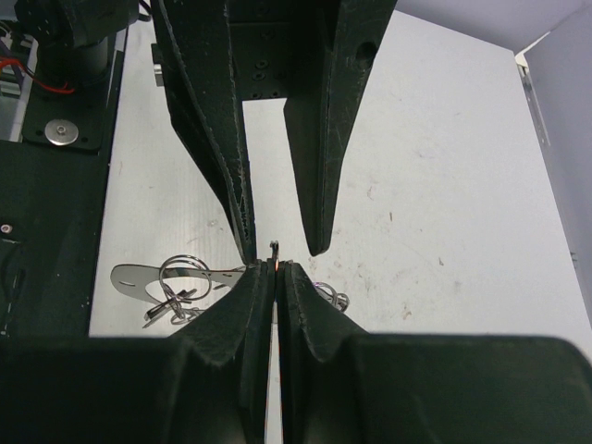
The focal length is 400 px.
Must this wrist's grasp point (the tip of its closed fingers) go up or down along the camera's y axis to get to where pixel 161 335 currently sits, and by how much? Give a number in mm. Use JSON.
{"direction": "down", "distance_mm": 88}

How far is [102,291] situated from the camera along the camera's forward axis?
362 mm

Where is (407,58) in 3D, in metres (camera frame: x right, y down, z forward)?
(0.183, -0.269, 0.665)

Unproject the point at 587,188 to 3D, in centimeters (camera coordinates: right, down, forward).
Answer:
(50.0, -5.8, 69.8)

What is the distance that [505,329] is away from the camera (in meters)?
0.55

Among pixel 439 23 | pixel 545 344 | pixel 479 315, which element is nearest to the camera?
pixel 545 344

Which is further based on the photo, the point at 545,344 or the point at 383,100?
the point at 383,100

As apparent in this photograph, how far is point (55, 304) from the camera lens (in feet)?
1.12

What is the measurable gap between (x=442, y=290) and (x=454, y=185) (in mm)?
171

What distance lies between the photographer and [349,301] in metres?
0.47

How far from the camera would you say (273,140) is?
49.9cm

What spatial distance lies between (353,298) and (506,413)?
17.72 inches

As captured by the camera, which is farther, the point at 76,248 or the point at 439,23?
the point at 439,23

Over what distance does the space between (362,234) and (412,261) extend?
0.08 meters

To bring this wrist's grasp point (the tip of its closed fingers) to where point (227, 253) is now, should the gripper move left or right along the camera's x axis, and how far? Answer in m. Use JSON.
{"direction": "left", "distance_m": 0.065}

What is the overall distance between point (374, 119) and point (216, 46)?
493 mm

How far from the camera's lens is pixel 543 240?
652 millimetres

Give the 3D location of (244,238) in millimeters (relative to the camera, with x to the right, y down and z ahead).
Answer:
(-20, 6, 154)

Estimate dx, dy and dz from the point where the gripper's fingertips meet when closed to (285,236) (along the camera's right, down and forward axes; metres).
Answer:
(-0.005, -0.002, 0.311)

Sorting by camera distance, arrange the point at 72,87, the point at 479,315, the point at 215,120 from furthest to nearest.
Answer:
the point at 479,315
the point at 72,87
the point at 215,120

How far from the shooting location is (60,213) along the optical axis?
14.47 inches

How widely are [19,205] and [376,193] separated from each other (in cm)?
40.5

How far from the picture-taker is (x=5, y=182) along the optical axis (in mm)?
355

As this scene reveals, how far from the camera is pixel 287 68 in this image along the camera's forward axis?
16.2 cm

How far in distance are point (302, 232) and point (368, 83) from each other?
0.912 ft

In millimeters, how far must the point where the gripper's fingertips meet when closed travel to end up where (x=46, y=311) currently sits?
287
